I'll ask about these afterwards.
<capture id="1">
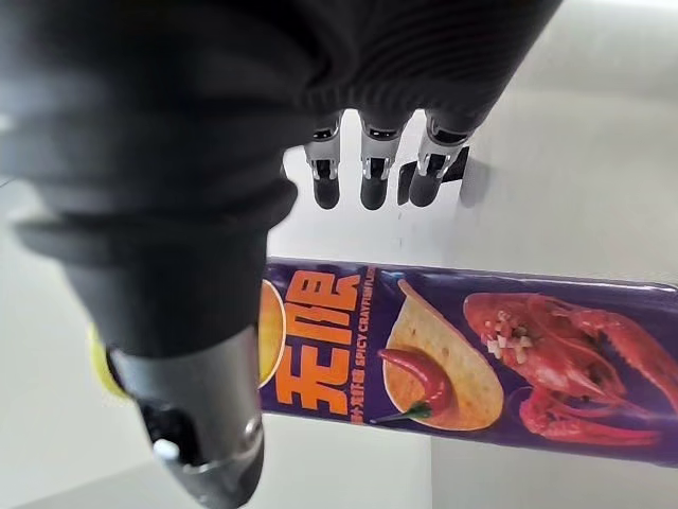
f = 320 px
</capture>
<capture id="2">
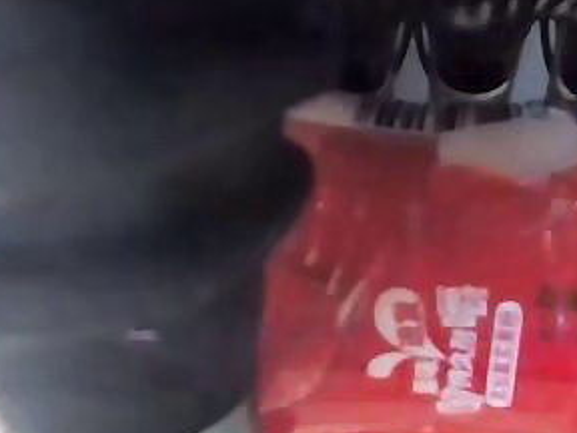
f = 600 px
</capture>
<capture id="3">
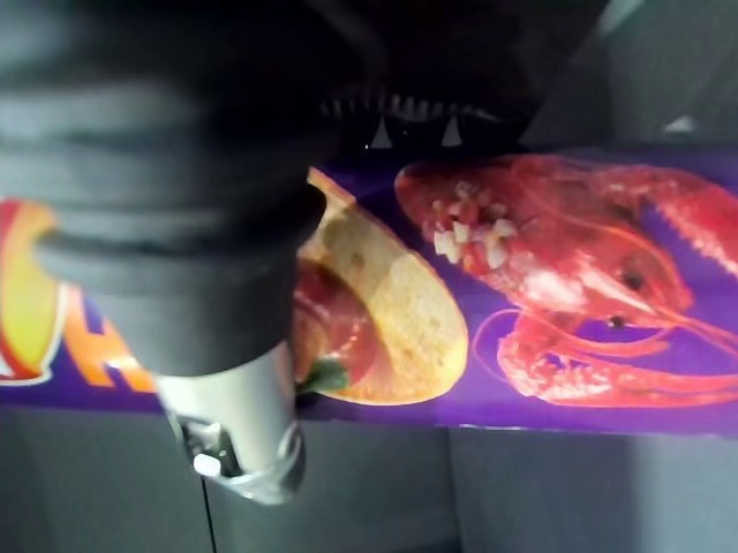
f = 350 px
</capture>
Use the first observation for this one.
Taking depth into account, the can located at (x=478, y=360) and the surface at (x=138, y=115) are 10.3 centimeters apart.
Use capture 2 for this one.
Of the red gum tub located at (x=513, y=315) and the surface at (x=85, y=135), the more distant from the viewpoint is the red gum tub located at (x=513, y=315).
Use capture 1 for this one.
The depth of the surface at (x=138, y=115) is 4.2 centimeters.
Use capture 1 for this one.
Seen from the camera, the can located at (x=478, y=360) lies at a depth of 9.9 centimeters.
